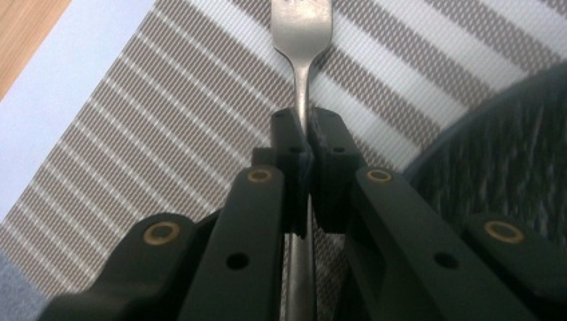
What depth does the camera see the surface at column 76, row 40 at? 13.6cm
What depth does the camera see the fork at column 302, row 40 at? 10.7cm
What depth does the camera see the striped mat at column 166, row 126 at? 13.0cm
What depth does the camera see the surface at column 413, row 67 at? 11.4cm
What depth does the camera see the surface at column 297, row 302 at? 9.2cm
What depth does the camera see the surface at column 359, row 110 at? 11.7cm
